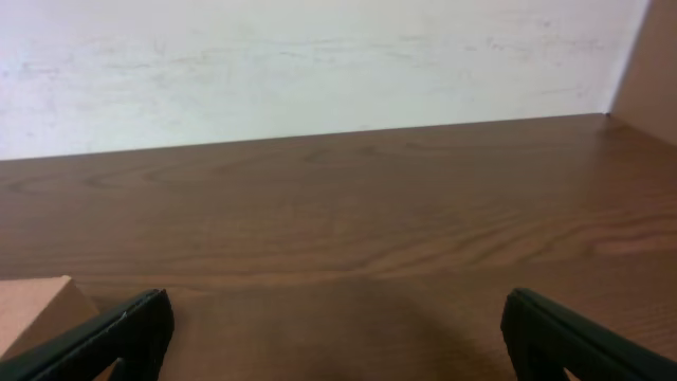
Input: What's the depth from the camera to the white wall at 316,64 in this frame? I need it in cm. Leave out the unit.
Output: 54.5
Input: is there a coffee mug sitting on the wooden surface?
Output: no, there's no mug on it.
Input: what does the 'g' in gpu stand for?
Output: graphics
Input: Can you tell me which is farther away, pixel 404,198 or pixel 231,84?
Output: pixel 231,84
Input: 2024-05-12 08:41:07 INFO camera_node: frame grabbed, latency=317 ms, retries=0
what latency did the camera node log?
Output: 317 ms
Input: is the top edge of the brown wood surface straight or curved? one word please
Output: straight
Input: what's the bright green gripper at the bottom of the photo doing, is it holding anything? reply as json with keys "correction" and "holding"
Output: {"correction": "the gripper is black, not bright green", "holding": false}
